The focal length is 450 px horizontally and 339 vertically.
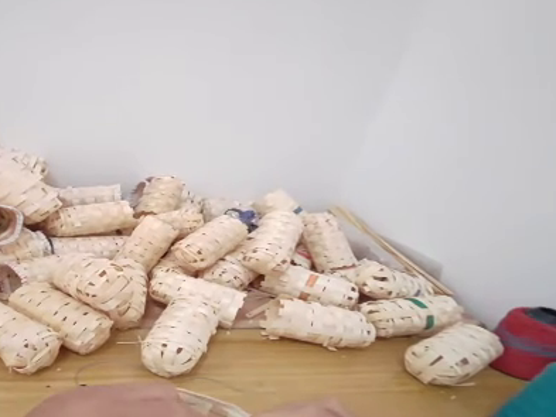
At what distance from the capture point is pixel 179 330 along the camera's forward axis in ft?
1.33

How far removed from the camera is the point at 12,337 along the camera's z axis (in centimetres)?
32.4

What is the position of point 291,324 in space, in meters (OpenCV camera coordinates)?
(0.011, 0.166, 0.499)

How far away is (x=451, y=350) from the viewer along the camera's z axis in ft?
1.67

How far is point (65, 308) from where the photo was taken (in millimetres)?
381

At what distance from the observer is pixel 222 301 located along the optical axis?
485mm

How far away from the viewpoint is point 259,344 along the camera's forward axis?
497 millimetres

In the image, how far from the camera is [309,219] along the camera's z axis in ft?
2.29

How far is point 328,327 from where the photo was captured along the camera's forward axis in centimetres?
50.6

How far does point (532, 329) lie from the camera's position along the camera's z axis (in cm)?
56.5
